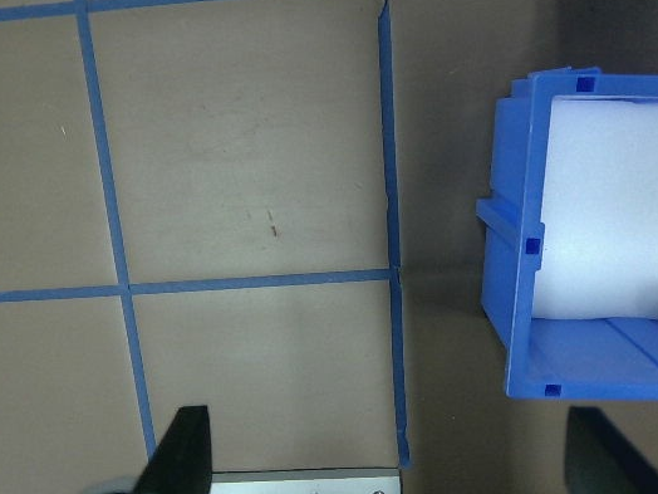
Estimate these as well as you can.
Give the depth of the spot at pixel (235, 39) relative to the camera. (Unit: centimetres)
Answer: 46.3 cm, roughly.
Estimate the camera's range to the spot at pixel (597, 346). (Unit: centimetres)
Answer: 43.2 cm, roughly.
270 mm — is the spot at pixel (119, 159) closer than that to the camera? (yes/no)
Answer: no
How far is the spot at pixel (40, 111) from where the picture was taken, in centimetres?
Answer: Depth: 48.4 cm.
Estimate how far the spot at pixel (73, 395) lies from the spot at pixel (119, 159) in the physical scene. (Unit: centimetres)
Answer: They're about 23.1 cm apart.
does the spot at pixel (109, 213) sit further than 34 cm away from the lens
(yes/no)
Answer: yes
